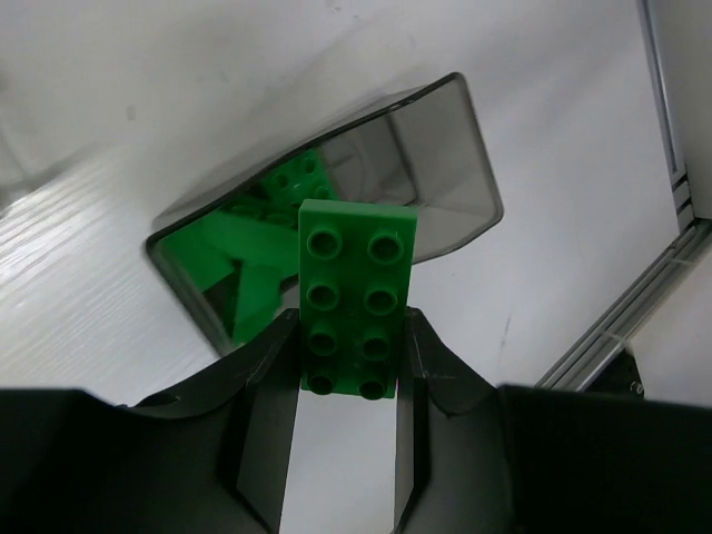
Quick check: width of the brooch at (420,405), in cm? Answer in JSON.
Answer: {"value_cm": null}
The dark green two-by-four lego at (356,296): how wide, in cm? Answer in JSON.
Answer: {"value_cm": 3.0}
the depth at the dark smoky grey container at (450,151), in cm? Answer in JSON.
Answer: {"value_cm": 24.5}
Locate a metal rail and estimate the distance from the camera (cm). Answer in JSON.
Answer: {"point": [640, 302], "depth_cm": 42.7}
